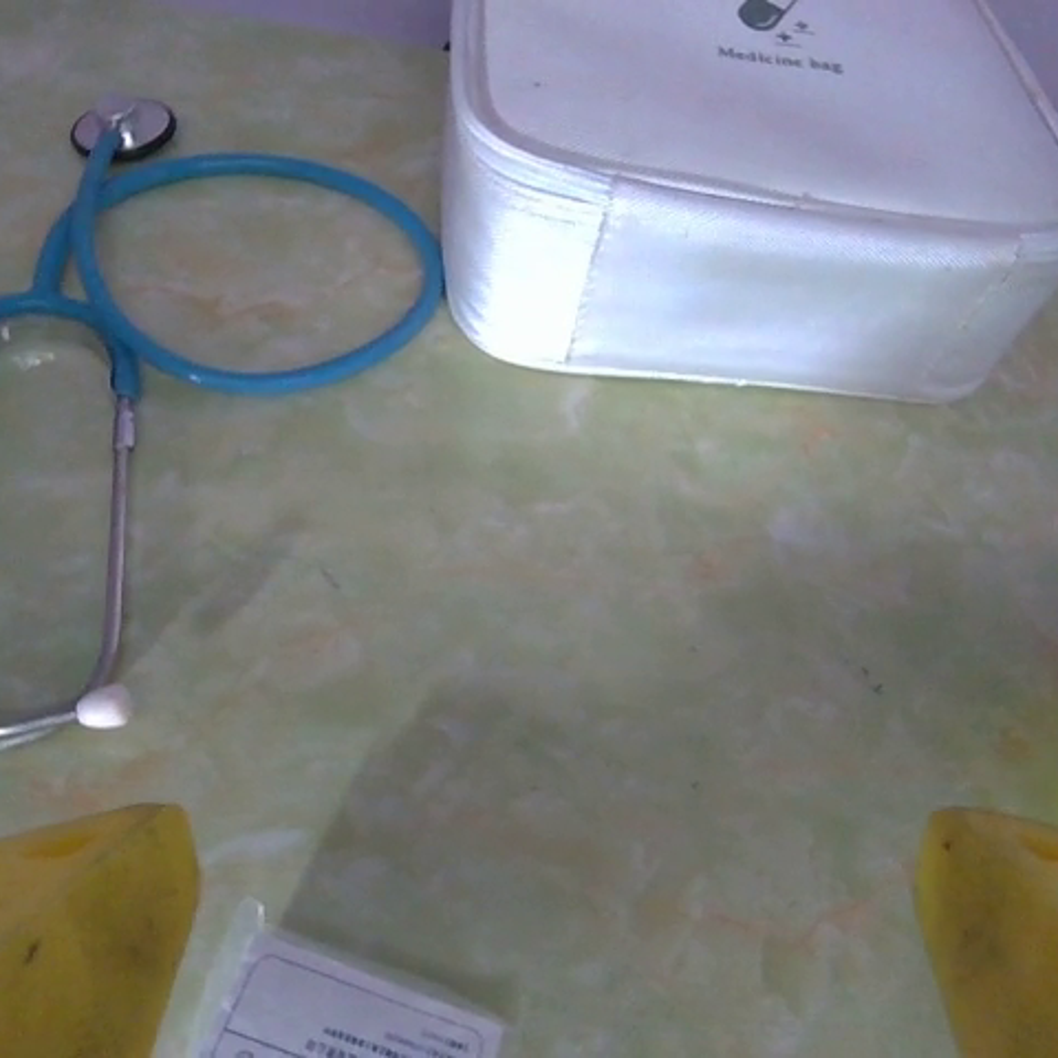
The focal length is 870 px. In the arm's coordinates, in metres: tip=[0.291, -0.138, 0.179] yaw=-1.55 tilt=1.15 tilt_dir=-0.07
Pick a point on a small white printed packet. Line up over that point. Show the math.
Small white printed packet: pixel (358, 1010)
Going straight down, the gripper lands at: (434, 1000)
Error right in the picture ≈ -0.019 m
Error up in the picture ≈ -0.005 m
Picture right, in the arm's axes = (cos(yaw), sin(yaw)) = (cos(-1.55), sin(-1.55)) = (0.021, -1.000)
Picture up, in the arm's axes = (-sin(yaw), cos(yaw)) = (1.000, 0.021)
Move = error right * picture right + error up * picture up = -0.019 * (0.021, -1.000) + (-0.005) * (1.000, 0.021) = (-0.005, 0.019) m
New position = tip + move = (0.291, -0.138) + (-0.005, 0.019) = (0.286, -0.119) m
Distance to move = sqrt((-0.005)^2 + 0.019^2) = 0.01965 m
Already lined up (within 0.02 m)? 0.01965 < 0.02, so yes
